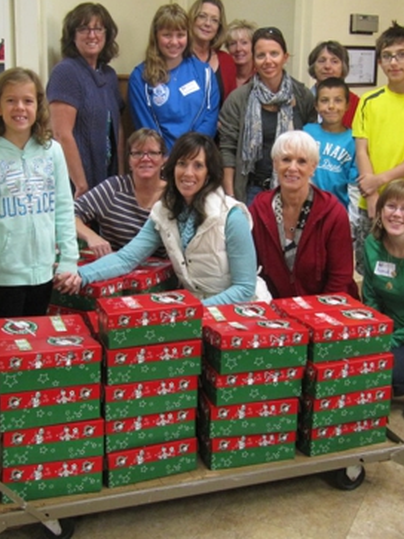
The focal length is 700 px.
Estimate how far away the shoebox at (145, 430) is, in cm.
202.3
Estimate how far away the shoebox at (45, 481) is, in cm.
193.3
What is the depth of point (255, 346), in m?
2.059
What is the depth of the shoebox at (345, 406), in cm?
220.5
